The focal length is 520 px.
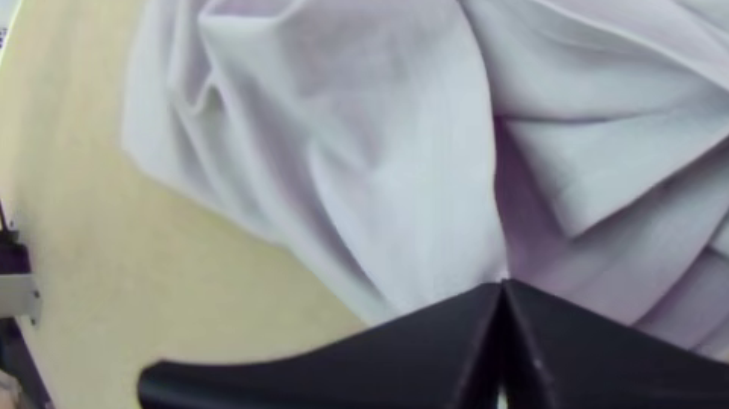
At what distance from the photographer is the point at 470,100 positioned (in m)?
0.14

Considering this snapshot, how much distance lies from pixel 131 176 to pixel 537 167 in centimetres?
27.8

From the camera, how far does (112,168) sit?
0.34 metres

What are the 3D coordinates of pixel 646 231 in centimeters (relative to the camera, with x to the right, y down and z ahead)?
(7.8, 0.9, 13.0)

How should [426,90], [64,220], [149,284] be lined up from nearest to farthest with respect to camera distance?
[426,90]
[149,284]
[64,220]

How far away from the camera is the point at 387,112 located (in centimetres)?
15.6

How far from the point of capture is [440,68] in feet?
0.49

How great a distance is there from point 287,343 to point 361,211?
0.12 meters

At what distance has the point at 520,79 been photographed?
5.62 inches

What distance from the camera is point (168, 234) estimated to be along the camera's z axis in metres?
0.30

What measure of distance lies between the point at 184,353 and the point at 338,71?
21.8 centimetres

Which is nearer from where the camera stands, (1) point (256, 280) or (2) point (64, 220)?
(1) point (256, 280)

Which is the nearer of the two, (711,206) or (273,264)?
(711,206)

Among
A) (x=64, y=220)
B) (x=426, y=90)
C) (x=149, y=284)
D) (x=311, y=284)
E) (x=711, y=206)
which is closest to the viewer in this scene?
(x=711, y=206)

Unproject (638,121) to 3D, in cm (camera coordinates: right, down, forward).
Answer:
(7.5, -2.2, 12.8)

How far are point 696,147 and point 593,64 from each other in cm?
3.8

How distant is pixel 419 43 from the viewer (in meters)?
0.15

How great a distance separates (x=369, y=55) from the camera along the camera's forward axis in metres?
0.16

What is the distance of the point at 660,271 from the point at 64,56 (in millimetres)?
479

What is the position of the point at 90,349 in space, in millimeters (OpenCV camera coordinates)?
(-233, 119, 376)

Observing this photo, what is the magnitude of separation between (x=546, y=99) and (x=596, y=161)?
0.02 meters

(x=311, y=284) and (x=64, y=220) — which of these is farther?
(x=64, y=220)

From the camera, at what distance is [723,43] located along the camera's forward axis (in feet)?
0.38
